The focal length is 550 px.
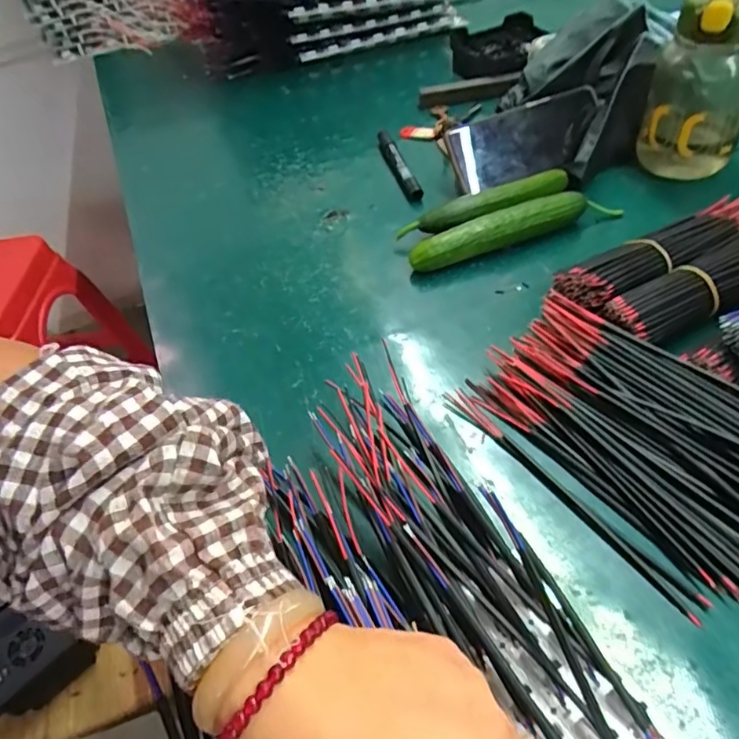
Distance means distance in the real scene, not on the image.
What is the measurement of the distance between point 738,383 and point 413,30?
2.492 feet

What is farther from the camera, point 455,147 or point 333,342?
point 455,147

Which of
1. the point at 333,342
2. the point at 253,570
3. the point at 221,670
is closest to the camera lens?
the point at 221,670

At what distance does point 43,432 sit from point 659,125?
1.860 feet

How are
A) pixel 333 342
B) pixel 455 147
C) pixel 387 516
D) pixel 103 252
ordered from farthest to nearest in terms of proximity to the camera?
pixel 103 252, pixel 455 147, pixel 333 342, pixel 387 516

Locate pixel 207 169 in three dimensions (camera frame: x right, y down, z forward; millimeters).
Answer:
(-285, -353, 971)

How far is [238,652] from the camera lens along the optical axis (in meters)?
0.20

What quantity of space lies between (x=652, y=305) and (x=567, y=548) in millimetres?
192

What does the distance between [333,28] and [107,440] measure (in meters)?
0.81

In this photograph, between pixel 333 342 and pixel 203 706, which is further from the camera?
pixel 333 342

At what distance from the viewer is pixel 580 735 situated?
0.25m

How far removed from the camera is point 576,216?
0.51m

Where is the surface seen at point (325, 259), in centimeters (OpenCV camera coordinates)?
(-4.2, -10.3, 51.7)

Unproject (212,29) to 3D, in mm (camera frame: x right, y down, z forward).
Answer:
(-230, -497, 806)

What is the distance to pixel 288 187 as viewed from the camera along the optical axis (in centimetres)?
61.8

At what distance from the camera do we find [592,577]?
0.30 metres

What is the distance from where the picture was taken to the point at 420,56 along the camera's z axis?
0.88 meters

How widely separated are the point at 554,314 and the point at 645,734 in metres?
0.26

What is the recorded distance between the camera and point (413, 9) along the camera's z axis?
0.84 m

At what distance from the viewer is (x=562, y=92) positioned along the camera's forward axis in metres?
0.57

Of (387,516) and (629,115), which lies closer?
(387,516)

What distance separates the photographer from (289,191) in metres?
0.61

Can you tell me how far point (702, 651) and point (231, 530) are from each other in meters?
0.24
